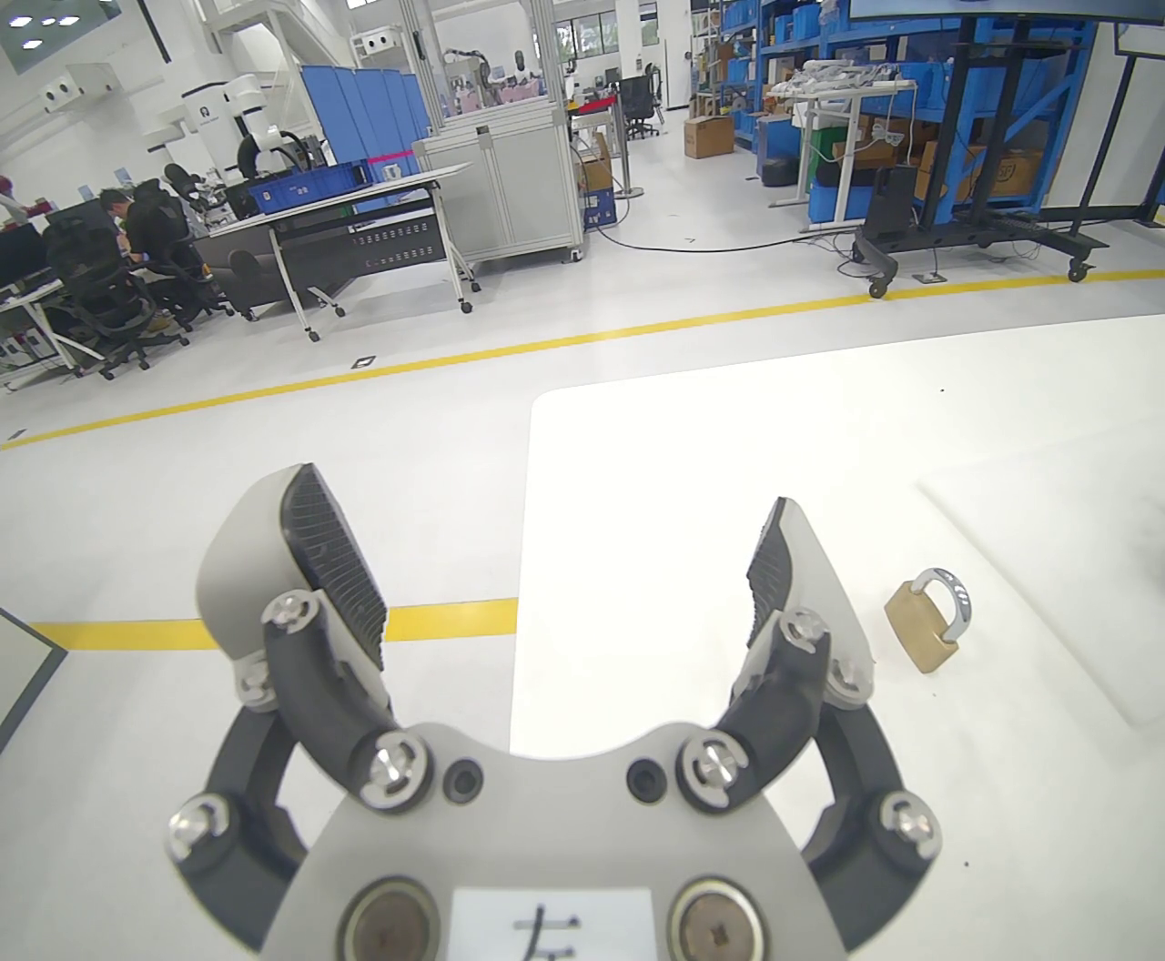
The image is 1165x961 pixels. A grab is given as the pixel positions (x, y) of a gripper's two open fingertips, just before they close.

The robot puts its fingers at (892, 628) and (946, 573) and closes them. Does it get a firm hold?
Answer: Yes

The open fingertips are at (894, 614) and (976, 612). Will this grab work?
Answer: Yes

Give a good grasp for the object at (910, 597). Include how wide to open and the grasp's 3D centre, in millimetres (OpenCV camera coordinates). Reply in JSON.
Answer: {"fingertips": [[890, 554], [978, 680]], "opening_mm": 82, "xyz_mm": [212, 75, 242]}

